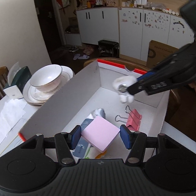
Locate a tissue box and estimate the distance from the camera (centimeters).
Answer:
(18,81), 38.0 centimeters

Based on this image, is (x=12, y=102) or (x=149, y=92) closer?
(x=149, y=92)

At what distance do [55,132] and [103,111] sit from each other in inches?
5.49

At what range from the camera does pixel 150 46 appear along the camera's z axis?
53.32 inches

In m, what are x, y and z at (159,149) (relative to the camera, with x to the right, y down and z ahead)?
(0.045, 0.038, 0.067)

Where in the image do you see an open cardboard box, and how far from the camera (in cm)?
(65, 102), 27.2 cm

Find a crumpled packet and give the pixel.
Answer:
(99, 113)

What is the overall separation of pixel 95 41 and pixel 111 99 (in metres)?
2.15

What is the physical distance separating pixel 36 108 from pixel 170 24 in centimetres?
173.7

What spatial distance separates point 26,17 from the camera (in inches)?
29.34

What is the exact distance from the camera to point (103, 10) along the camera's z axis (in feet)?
5.05

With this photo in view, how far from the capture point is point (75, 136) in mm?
119

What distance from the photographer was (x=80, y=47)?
2557mm

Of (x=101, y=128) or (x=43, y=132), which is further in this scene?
(x=43, y=132)

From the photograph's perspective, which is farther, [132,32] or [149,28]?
[132,32]

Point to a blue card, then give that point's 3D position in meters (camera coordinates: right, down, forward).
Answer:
(80, 148), at (-0.036, 0.106, 0.222)

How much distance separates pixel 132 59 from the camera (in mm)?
1901

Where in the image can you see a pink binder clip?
(133, 119)

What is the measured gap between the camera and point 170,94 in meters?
0.33

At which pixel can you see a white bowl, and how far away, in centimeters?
(47, 78), 36.7 centimeters

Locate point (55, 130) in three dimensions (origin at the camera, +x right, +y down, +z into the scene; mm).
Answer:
(-109, 82, 265)

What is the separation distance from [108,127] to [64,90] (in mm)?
148

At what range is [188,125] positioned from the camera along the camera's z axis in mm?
952
